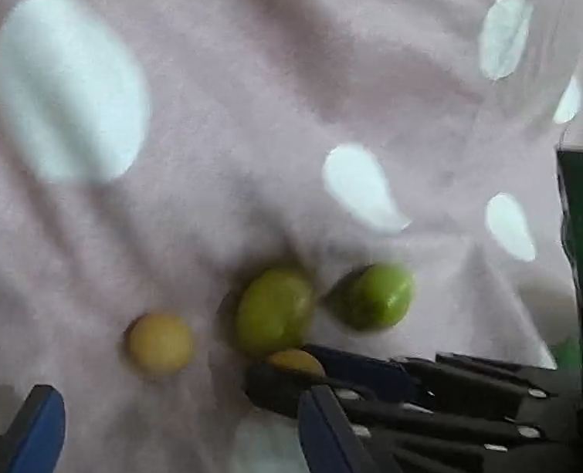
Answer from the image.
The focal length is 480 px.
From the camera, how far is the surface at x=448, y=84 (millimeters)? 313
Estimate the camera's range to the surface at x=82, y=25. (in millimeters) 158
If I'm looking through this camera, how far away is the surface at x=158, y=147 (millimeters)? 185
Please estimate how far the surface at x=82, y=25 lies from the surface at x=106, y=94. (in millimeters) 30
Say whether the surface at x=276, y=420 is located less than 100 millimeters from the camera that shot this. no
